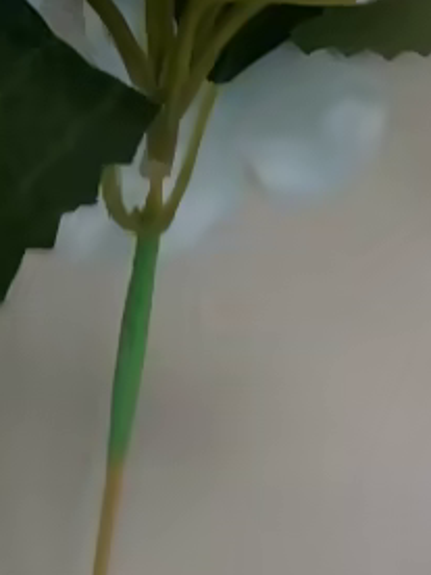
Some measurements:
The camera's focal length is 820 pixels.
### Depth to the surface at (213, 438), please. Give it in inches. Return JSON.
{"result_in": 6.8}

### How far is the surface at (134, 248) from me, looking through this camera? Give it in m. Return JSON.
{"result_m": 0.160}

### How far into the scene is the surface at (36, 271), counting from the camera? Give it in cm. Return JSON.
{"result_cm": 16.4}

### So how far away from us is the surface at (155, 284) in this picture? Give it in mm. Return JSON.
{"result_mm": 163}

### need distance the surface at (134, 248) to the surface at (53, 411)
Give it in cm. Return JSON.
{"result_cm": 4.0}

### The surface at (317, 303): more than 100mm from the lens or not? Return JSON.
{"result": true}

